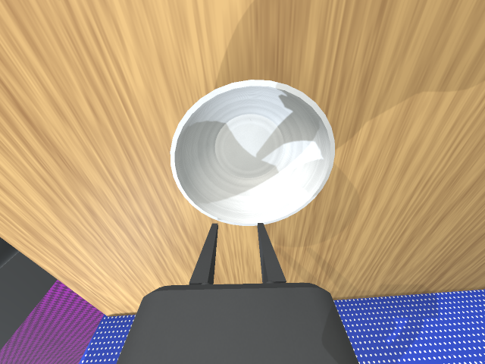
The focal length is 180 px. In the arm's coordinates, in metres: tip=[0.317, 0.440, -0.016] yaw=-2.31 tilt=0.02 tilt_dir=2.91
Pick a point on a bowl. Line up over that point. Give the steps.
Bowl: pixel (252, 152)
Going straight down, the gripper lands at: (237, 212)
Offset right in the image ≈ 0.015 m
Offset up in the image ≈ 0.049 m
Image right, in the arm's axes = (cos(yaw), sin(yaw)) = (cos(-2.31), sin(-2.31)) = (-0.674, -0.739)
Image up, in the arm's axes = (-sin(yaw), cos(yaw)) = (0.739, -0.674)
Move = offset right × image right + offset up × image up = 0.015 × (-0.674, -0.739) + 0.049 × (0.739, -0.674) = (0.026, -0.044) m
New position = tip + move = (0.317, 0.440) + (0.026, -0.044) = (0.343, 0.396) m
Length of the move = √(0.026² + (-0.044)²) = 0.051 m
Lined up before the move (within 0.02 m)? 0.051 ≥ 0.02, so no
